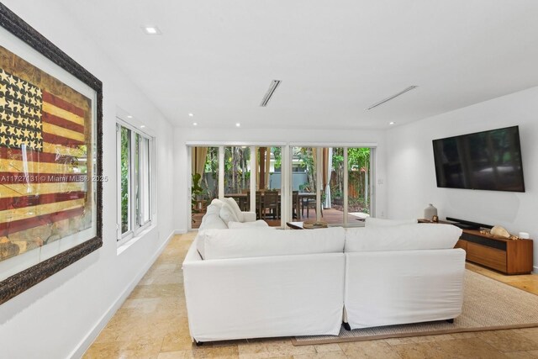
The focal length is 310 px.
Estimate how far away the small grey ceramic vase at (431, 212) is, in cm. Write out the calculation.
Edge pixels: (430, 203), (430, 221)
True size ≈ 32.3 cm
Size in the image = 221 - 203 = 18 px
Depth = focal length · true size / size in the image = 310 · 32.3 / 18 = 556.3 cm
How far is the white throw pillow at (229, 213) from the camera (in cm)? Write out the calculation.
Edge pixels: (219, 199), (234, 222)
True size ≈ 37.8 cm
Size in the image = √((234 - 219)² + (222 - 199)²) = 27 px
Depth = focal length · true size / size in the image = 310 · 37.8 / 27 = 434.0 cm
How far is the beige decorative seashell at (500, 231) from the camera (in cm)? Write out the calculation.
Edge pixels: (489, 231), (510, 235)
True size ≈ 28.6 cm
Size in the image = √((510 - 489)² + (235 - 231)²) = 21 px
Depth = focal length · true size / size in the image = 310 · 28.6 / 21 = 422.2 cm
